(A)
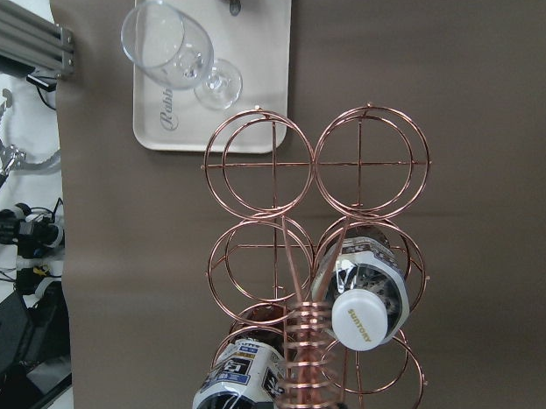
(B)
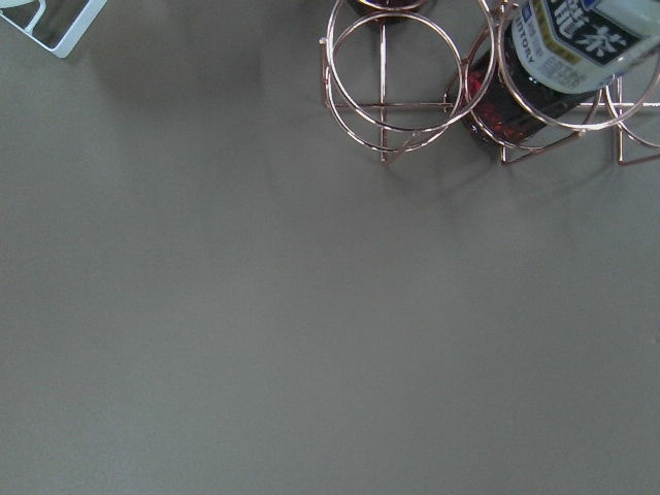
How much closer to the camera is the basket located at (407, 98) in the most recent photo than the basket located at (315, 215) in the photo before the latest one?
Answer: 19.9 centimeters
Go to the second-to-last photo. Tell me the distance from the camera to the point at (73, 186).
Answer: around 61.4 centimeters
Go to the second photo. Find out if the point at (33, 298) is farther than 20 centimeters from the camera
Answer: yes
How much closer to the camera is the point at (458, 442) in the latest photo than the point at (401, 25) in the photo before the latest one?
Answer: 16.2 centimeters
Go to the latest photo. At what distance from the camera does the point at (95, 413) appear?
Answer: around 35.9 centimeters
